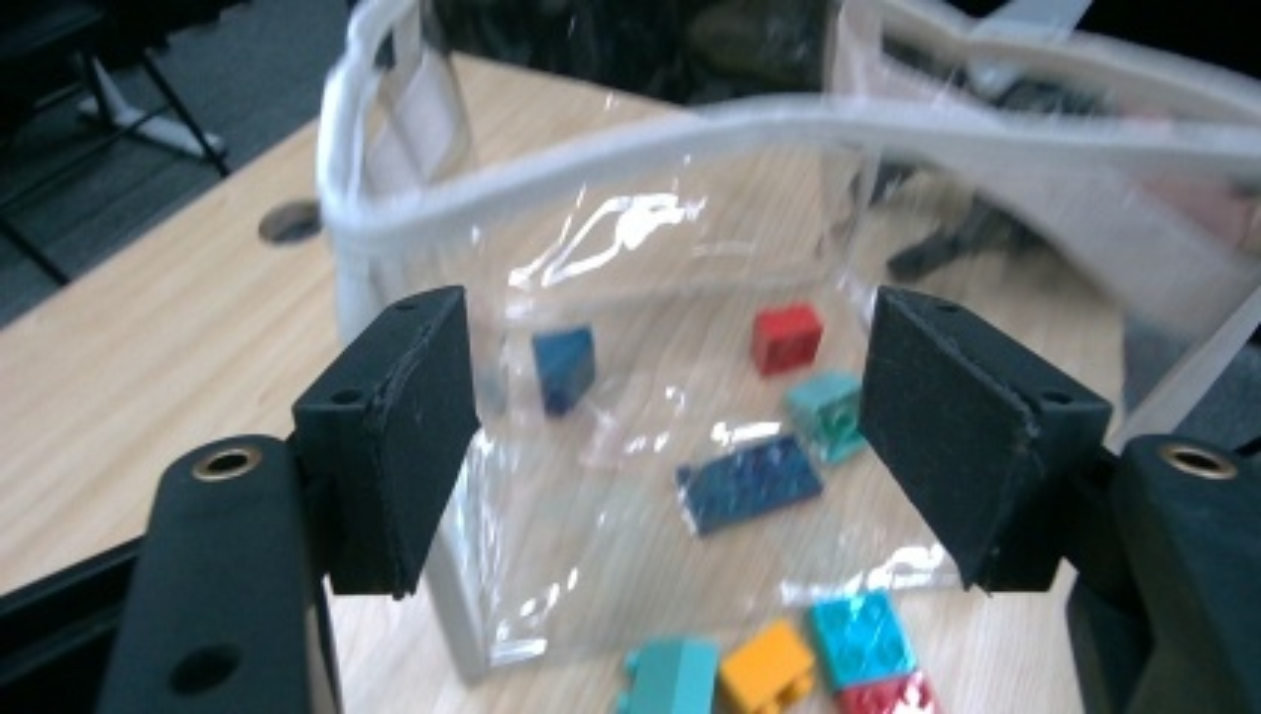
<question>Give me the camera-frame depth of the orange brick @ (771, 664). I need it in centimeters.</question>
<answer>23.5 centimeters</answer>
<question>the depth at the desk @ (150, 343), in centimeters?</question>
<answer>38.1 centimeters</answer>
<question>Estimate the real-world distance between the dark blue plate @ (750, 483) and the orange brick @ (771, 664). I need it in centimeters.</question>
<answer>9.3 centimeters</answer>
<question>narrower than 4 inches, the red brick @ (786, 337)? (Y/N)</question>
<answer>Y</answer>
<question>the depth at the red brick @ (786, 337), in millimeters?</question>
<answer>336 millimeters</answer>
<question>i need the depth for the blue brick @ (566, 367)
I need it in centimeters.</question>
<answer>32.3 centimeters</answer>
